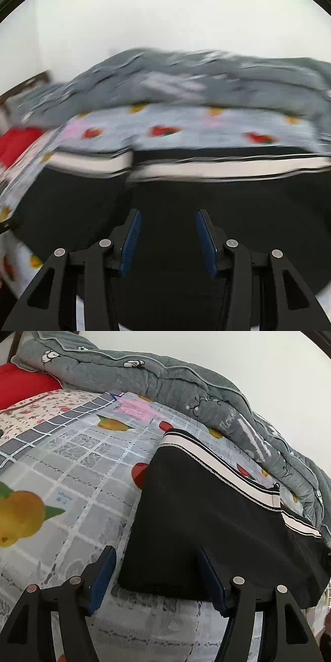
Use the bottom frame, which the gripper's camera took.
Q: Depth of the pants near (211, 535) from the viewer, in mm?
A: About 154 millimetres.
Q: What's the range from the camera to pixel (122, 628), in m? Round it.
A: About 0.08 metres.
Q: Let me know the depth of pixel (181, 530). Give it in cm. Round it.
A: About 13 centimetres.
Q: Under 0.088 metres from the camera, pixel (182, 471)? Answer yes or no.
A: No.
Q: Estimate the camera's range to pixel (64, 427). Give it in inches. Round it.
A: About 8 inches.
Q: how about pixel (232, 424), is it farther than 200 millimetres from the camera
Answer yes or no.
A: Yes.
